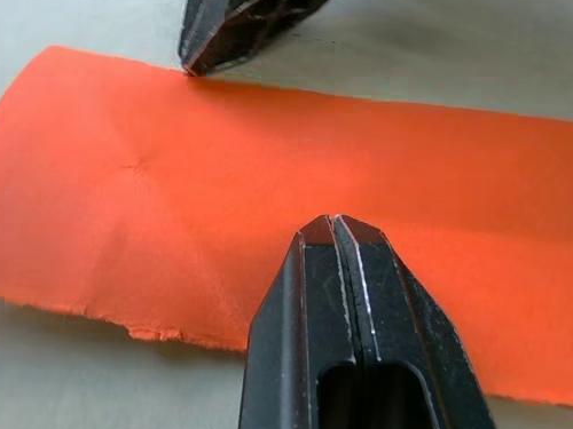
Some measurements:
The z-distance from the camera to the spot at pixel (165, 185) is 4 inches.
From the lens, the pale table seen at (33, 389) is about 3 inches away.
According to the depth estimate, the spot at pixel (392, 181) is 4 inches from the camera.
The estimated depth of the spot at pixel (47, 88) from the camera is 5 inches.
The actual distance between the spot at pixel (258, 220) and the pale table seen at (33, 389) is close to 2 inches.
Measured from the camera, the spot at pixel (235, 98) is 5 inches away.
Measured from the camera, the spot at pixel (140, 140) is 4 inches away.
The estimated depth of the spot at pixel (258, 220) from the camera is 4 inches.
